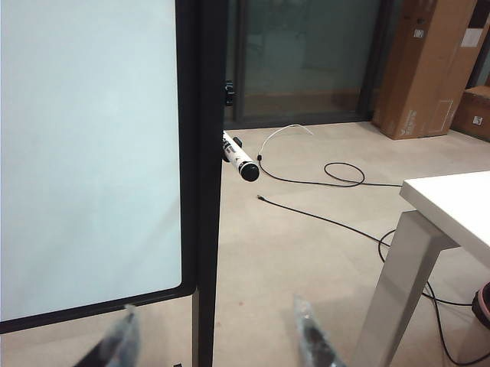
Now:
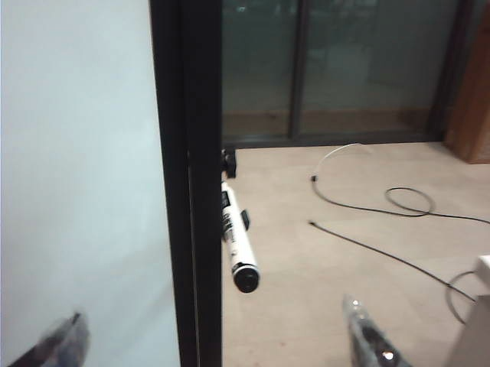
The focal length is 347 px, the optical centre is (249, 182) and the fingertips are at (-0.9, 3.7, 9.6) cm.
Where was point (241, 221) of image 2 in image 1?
[235, 143]
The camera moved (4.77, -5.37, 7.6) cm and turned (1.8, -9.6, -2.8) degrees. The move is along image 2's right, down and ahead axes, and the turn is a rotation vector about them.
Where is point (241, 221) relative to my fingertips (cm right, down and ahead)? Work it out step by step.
Same point in image 1: (235, 143)
Lens distortion: small
Corrected for the turn = (235, 143) rotated by (-1.8, 9.6, 2.8) degrees = (295, 155)
Disparity in y = 155 - 221 = -66 px
Pixels from centre = 155 - 182 = -27 px
Depth = (focal length * move down - pixels from centre * move ahead) / disparity = (347 * (-5.37) - (-27) * 7.6) / (-66) = (-1863.39 - (-205.2)) / (-66) = -1658.19 / (-66) = 25.1 cm
Right of the camera = (x - centre x) * depth / focal length = (241 - 249) * 25.1 / 347 = -0.6 cm
Down from the camera = (y - centre y) * depth / focal length = (221 - 182) * 25.1 / 347 = 2.8 cm
Offset = (right, down, depth) - fingertips = (-0.6, 2.8, 25.1) - (-0.9, 3.7, 9.6) = (0.3, -0.9, 15.5) cm
Would the fingertips close on that exact spot? no
